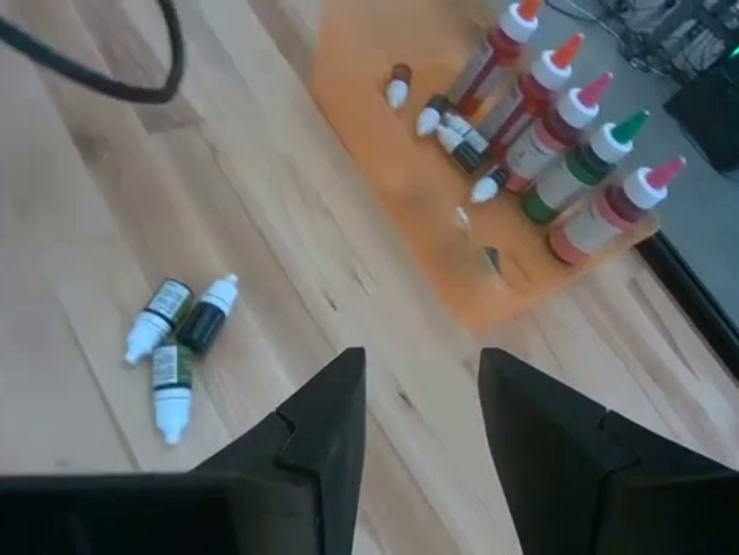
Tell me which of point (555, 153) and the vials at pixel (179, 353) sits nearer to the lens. the vials at pixel (179, 353)
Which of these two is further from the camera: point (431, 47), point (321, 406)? point (431, 47)
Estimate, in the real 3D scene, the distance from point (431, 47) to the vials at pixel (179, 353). around 34.8 cm
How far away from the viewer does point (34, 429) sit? around 23.6 cm
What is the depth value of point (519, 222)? around 42.7 cm
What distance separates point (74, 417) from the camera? around 24.5 cm
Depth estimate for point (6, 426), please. around 23.3 cm
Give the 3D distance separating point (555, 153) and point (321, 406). around 37.1 cm
